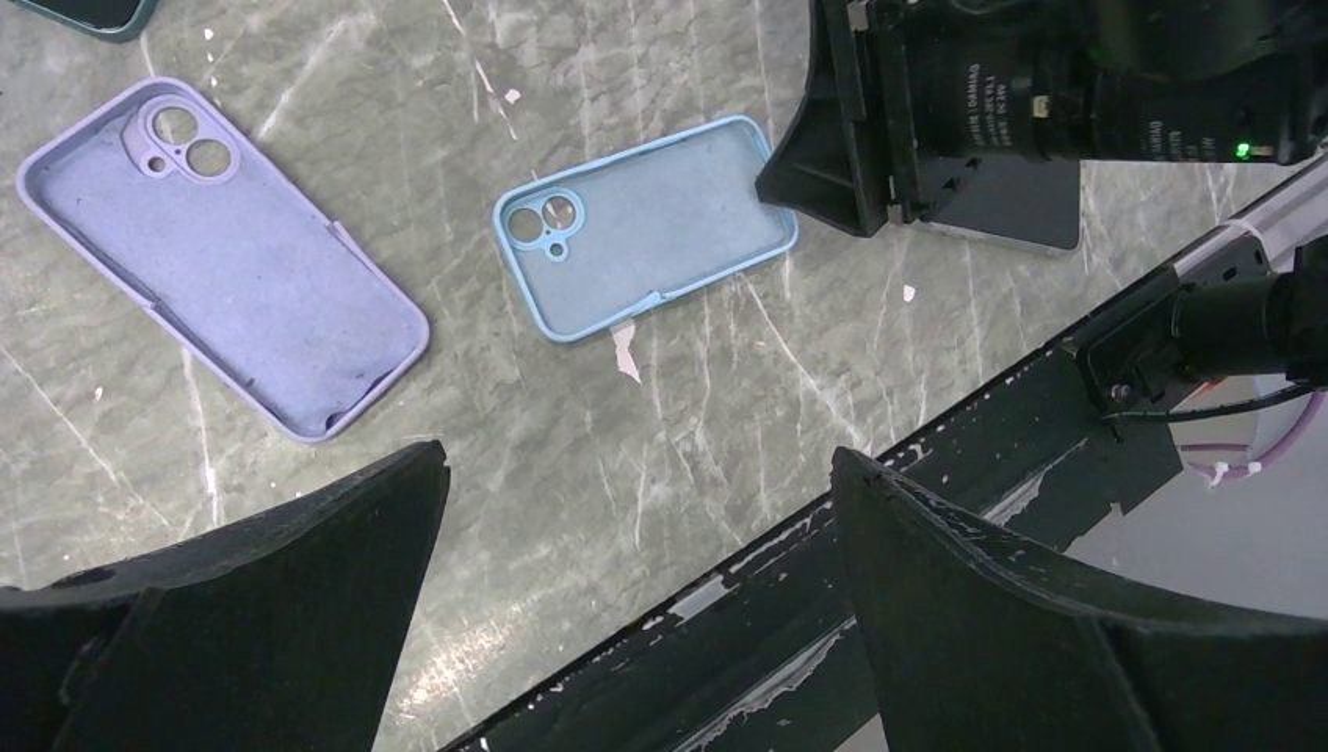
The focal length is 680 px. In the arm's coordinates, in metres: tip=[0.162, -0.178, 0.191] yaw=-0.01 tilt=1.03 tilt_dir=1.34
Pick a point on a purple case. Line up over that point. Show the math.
Purple case: pixel (251, 274)
Where the gripper would land: (515, 453)
Offset right in the image ≈ -0.114 m
Offset up in the image ≈ 0.073 m
Image right, in the arm's axes = (cos(yaw), sin(yaw)) = (cos(-0.01), sin(-0.01)) = (1.000, -0.010)
Image up, in the arm's axes = (-sin(yaw), cos(yaw)) = (0.010, 1.000)
Move = offset right × image right + offset up × image up = -0.114 × (1.000, -0.010) + 0.073 × (0.010, 1.000) = (-0.113, 0.074) m
New position = tip + move = (0.162, -0.178) + (-0.113, 0.074) = (0.049, -0.104) m
Length of the move = √((-0.113)² + 0.074²) = 0.135 m
Lined up to begin with (within 0.02 m)? 0.135 ≥ 0.02, so no
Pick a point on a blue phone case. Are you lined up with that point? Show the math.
Blue phone case: pixel (633, 227)
Where the gripper would land: (515, 453)
Offset right in the image ≈ 0.054 m
Offset up in the image ≈ 0.114 m
Image right, in the arm's axes = (cos(yaw), sin(yaw)) = (cos(-0.01), sin(-0.01)) = (1.000, -0.010)
Image up, in the arm's axes = (-sin(yaw), cos(yaw)) = (0.010, 1.000)
Move = offset right × image right + offset up × image up = 0.054 × (1.000, -0.010) + 0.114 × (0.010, 1.000) = (0.055, 0.113) m
New position = tip + move = (0.162, -0.178) + (0.055, 0.113) = (0.217, -0.065) m
Length of the move = √(0.055² + 0.113²) = 0.126 m
Lined up (within 0.02 m)? 0.126 ≥ 0.02, so no
